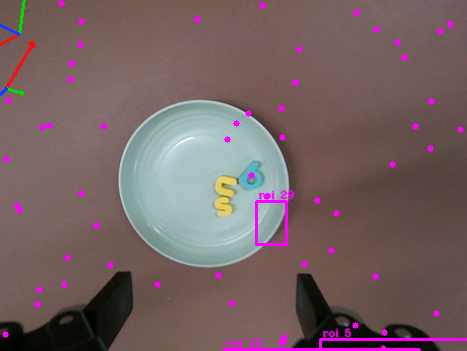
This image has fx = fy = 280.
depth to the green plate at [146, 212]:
35.4 cm
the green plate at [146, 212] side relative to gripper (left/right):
left
